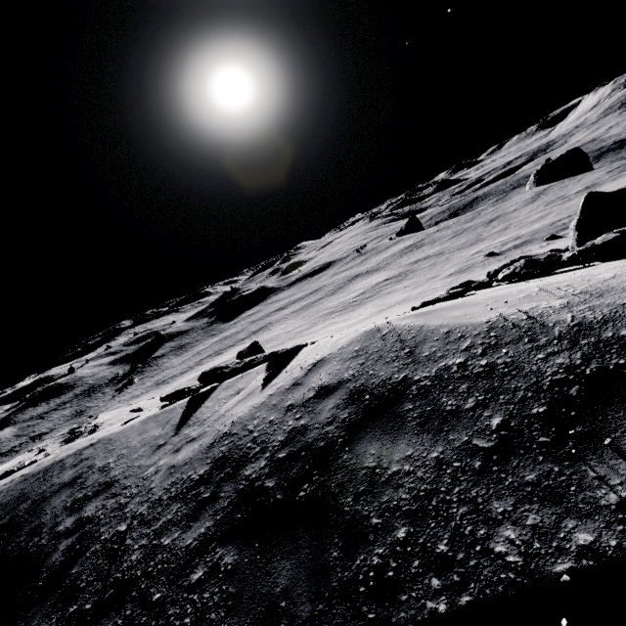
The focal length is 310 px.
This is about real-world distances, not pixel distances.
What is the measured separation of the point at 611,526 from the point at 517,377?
1479 millimetres

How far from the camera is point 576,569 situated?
6.25 ft

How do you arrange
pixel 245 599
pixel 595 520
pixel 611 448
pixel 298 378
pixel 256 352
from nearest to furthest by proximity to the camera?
1. pixel 595 520
2. pixel 611 448
3. pixel 245 599
4. pixel 298 378
5. pixel 256 352

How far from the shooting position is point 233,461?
4891 millimetres

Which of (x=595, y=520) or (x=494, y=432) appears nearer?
(x=595, y=520)

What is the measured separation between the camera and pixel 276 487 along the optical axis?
3869 mm

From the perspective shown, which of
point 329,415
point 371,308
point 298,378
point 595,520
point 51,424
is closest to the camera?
point 595,520

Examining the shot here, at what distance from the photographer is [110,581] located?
4195mm

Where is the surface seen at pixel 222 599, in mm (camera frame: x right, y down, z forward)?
(-876, 2771, 3031)

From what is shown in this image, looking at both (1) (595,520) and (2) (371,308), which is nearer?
(1) (595,520)

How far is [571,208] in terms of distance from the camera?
146 feet

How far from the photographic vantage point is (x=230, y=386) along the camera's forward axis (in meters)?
9.12

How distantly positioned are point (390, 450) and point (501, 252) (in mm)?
43914

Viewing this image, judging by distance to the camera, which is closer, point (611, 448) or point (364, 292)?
point (611, 448)

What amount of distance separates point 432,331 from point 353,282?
70.3 m

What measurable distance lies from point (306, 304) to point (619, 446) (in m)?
73.0

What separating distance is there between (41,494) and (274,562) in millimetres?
9744

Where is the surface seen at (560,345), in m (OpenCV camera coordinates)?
(2.61, 0.34, 3.29)

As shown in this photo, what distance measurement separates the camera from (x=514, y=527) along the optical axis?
2236 mm

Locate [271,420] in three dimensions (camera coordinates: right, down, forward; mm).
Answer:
(-699, 1800, 5262)

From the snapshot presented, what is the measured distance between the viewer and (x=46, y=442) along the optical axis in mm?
34688

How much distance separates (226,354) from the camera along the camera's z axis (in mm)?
62531

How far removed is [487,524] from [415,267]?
189ft
